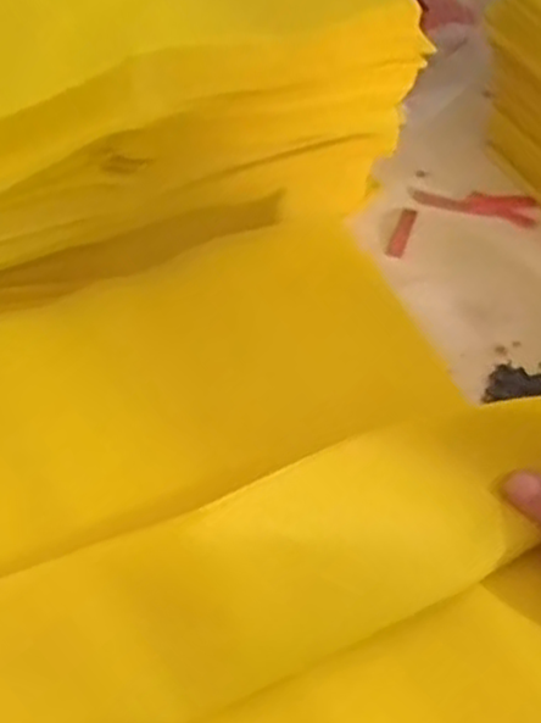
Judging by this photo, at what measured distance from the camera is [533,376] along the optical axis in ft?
1.656

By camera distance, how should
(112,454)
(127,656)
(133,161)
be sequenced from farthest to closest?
(133,161) > (112,454) > (127,656)

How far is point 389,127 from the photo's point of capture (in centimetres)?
52.7

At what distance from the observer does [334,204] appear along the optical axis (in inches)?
21.75

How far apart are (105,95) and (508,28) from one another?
274 millimetres

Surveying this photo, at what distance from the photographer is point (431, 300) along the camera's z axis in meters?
0.539

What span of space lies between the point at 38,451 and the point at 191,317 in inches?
4.32

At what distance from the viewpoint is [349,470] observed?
0.325m

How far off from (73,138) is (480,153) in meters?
0.329

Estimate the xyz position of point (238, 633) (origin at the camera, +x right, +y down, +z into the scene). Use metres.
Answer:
(-0.012, 0.104, 0.305)

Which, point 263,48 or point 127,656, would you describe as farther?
point 263,48

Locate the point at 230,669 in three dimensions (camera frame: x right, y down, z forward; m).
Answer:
(-0.015, 0.119, 0.304)

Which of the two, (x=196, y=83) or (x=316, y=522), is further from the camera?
(x=196, y=83)

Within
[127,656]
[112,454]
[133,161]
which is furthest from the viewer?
[133,161]

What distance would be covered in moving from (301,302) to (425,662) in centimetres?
19.8

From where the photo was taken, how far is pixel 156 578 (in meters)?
0.292

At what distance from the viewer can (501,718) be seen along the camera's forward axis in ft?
1.084

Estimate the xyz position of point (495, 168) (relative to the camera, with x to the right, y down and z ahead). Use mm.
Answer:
(157, -130, 633)

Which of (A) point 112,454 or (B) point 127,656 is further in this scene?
(A) point 112,454

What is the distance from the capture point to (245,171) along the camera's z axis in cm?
50.2

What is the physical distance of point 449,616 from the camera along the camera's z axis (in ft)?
1.170

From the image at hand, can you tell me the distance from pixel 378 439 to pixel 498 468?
0.225 feet

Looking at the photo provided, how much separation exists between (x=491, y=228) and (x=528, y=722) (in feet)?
1.103
